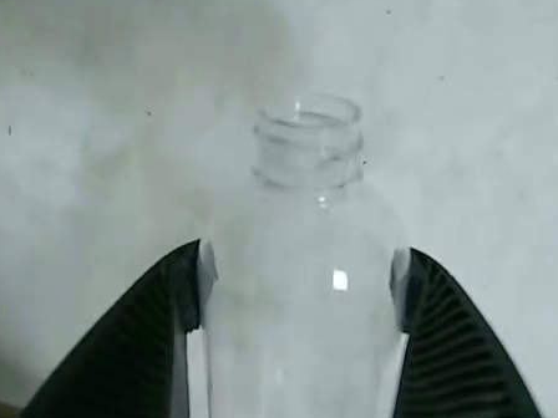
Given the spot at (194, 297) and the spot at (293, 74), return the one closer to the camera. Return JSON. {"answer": "spot at (194, 297)"}
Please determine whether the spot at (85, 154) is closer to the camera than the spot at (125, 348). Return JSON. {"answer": false}
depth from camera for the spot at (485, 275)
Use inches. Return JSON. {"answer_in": 7.4}
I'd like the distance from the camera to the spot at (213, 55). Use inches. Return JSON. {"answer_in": 6.4}
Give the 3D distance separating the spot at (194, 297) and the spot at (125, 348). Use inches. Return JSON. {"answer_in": 1.2}
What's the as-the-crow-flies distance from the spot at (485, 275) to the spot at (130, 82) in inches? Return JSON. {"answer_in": 5.1}
